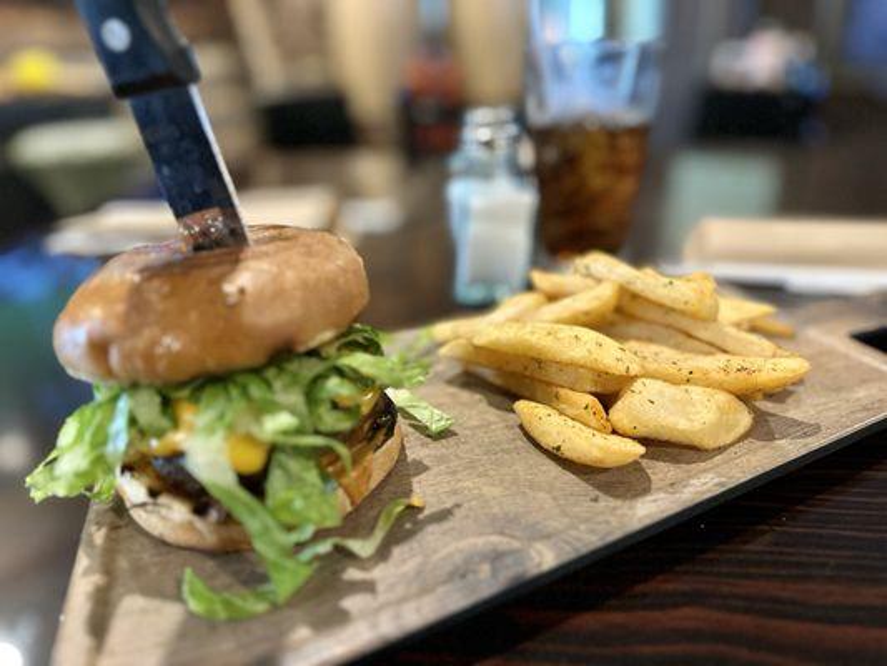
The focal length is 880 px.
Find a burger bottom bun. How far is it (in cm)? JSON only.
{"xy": [230, 531], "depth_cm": 29.7}
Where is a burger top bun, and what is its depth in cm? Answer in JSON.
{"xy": [210, 307], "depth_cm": 28.4}
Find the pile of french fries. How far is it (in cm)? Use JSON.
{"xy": [624, 358], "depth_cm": 33.5}
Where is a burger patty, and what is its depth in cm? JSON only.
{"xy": [255, 483], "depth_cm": 29.6}
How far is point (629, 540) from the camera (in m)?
0.294
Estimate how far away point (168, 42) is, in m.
0.273
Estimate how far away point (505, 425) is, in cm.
36.8
